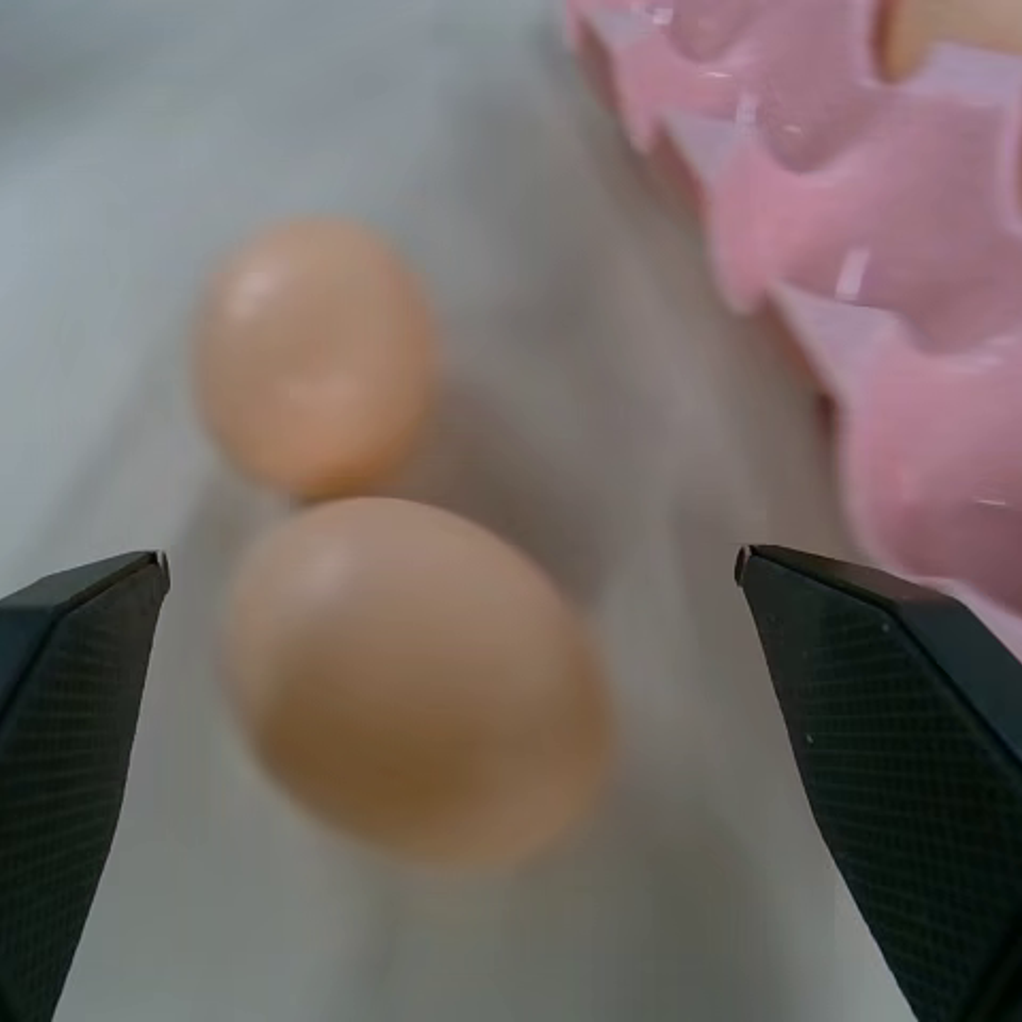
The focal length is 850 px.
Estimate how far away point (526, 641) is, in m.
0.100
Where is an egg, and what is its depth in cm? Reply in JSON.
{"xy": [416, 678], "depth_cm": 9.5}
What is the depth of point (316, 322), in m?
0.126
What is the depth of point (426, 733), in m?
0.093
